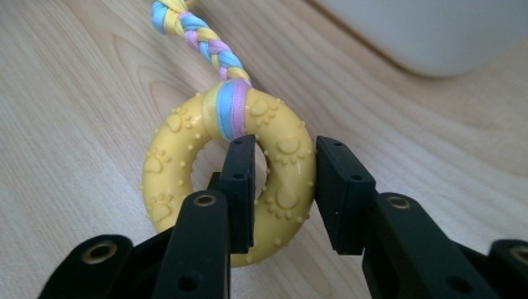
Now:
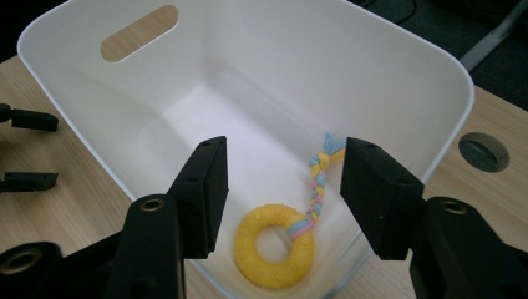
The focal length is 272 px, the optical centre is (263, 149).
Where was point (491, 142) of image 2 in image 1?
out of view
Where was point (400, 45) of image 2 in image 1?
out of view
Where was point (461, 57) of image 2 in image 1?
out of view
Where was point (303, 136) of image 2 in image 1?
out of view
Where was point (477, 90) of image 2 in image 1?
out of view
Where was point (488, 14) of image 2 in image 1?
out of view
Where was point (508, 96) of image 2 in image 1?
out of view
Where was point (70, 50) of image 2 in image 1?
out of view
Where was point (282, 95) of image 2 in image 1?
out of view
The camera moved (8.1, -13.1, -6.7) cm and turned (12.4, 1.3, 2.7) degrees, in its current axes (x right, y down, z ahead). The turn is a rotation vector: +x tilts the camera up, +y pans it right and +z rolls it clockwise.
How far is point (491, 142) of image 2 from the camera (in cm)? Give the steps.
In image 1: out of view, so can't triangulate
Depth by eye: about 30.2 cm
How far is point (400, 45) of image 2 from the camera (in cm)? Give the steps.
In image 1: out of view, so can't triangulate
Depth by eye: about 17.7 cm
